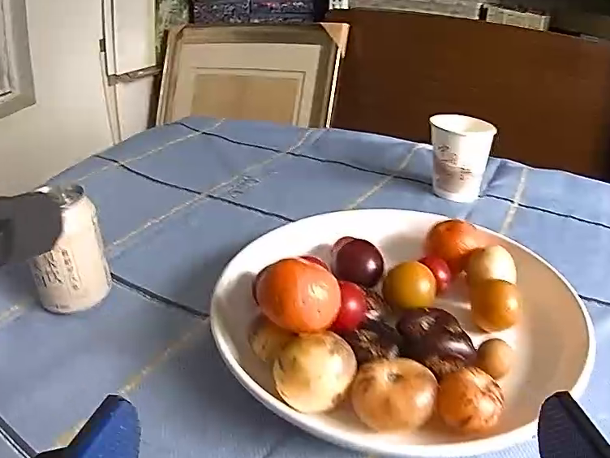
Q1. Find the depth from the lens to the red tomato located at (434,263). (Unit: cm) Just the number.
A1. 37.3

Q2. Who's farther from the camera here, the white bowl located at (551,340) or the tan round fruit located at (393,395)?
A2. white bowl

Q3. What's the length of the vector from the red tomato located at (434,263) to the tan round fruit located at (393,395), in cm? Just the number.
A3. 14.5

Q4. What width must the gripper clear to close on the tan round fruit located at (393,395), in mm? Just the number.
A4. 45

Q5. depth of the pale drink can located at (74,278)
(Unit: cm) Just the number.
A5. 34.1

